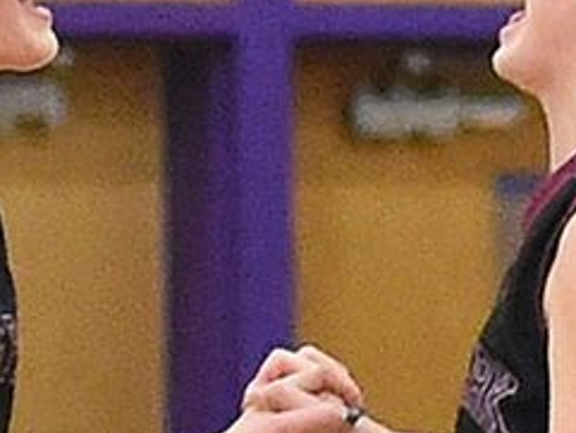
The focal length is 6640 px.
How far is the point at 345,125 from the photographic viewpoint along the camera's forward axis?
11.2 m

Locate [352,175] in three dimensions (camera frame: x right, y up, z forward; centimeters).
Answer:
(11, 7, 1117)

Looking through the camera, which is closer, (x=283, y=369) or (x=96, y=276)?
(x=283, y=369)

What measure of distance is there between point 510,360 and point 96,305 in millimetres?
5973

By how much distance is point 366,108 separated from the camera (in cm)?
1110

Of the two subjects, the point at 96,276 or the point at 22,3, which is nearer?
the point at 22,3

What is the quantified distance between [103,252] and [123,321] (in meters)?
0.12

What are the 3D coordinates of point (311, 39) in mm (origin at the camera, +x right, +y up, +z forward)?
(38, 284, 10682)

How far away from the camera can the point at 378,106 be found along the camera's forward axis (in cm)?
1112

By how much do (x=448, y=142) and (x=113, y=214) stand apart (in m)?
0.59

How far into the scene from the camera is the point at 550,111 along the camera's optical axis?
538cm

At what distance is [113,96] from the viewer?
36.8 ft

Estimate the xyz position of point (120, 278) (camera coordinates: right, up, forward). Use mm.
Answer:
(-281, -104, 11138)

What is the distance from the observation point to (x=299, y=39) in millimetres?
10573

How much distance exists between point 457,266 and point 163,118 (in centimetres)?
56

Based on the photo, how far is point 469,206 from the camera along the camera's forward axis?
36.9 feet

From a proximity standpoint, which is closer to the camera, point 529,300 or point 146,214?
point 529,300

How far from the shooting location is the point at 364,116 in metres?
11.1

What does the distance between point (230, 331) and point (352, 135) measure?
67 centimetres

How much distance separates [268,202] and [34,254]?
69cm

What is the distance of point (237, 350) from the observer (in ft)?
34.6
